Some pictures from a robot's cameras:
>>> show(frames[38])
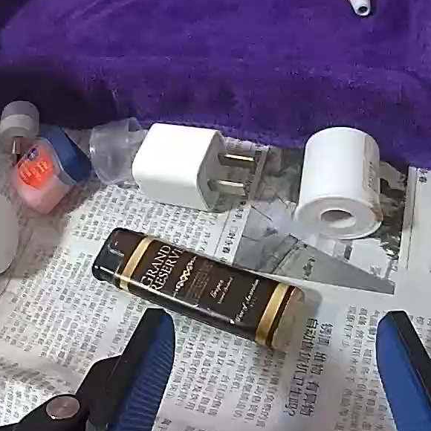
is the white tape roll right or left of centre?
right
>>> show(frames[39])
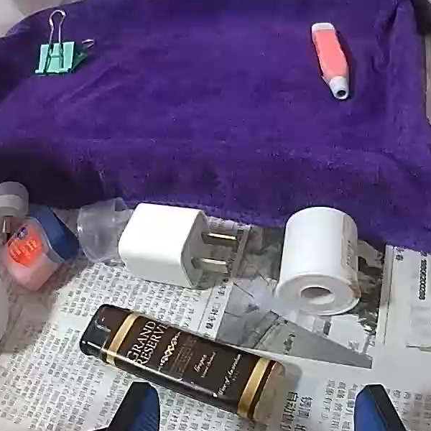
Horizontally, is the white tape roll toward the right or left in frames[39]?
right
